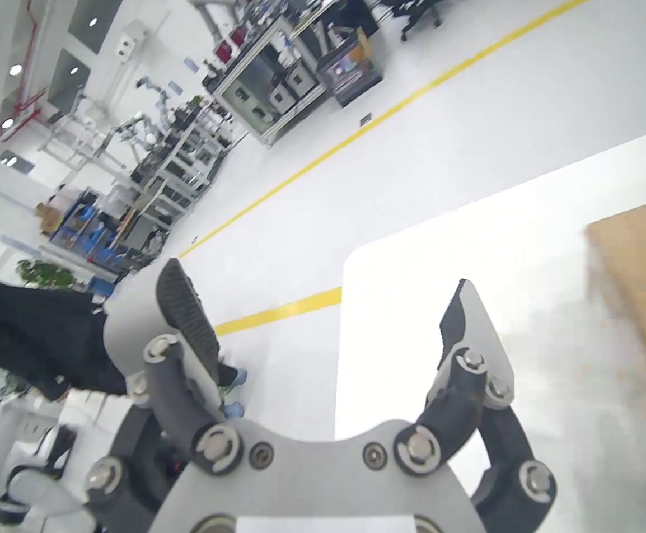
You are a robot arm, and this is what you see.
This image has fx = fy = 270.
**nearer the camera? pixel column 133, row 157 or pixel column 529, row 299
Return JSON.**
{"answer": "pixel column 529, row 299"}

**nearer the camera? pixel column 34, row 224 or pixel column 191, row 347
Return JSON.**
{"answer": "pixel column 191, row 347"}

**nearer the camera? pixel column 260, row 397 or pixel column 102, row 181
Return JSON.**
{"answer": "pixel column 260, row 397"}

